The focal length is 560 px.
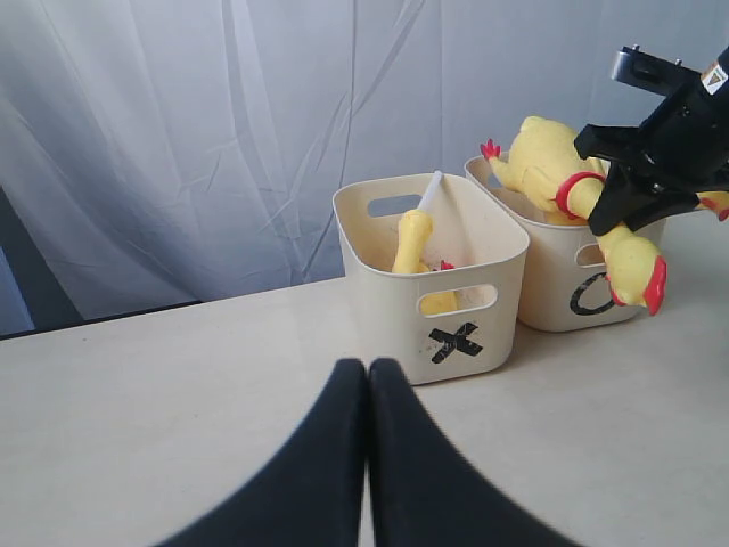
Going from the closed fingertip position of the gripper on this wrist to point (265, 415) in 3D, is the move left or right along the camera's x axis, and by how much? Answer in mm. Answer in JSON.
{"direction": "left", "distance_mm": 99}

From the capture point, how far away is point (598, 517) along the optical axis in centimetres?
44.8

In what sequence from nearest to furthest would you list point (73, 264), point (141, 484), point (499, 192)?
point (141, 484), point (499, 192), point (73, 264)

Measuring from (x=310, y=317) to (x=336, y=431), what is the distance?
0.631 m

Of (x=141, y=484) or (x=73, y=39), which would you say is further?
(x=73, y=39)

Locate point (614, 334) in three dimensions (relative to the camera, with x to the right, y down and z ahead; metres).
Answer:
(0.289, 0.099, 0.651)

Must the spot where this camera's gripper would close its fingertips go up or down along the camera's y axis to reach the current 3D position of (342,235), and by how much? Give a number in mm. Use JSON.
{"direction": "up", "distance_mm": 46}

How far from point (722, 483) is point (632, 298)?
18.0 cm

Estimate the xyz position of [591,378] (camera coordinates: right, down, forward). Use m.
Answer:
(0.237, 0.136, 0.587)

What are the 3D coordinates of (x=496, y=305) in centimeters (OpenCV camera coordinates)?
(12.9, 5.6, 54.6)

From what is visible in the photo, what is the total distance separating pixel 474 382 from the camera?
591mm

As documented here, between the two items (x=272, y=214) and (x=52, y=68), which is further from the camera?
(x=272, y=214)

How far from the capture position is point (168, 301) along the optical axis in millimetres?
1040

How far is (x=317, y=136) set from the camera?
0.832 m

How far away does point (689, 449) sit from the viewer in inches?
19.75

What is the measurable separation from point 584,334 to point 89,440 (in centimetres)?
53.9

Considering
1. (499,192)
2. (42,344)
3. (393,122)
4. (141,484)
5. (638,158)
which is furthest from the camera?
(393,122)

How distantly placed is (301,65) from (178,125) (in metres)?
0.194

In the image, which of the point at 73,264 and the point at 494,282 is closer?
the point at 494,282

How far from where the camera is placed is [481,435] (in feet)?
1.728

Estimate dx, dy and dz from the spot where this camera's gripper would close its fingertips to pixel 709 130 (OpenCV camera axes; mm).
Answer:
(237, -113, 272)

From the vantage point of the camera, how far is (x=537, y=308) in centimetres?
64.3

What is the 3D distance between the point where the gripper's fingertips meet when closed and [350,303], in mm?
616

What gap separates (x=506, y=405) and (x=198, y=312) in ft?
1.324

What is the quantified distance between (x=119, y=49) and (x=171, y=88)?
76 mm

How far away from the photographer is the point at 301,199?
883 mm

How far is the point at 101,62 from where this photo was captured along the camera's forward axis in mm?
738
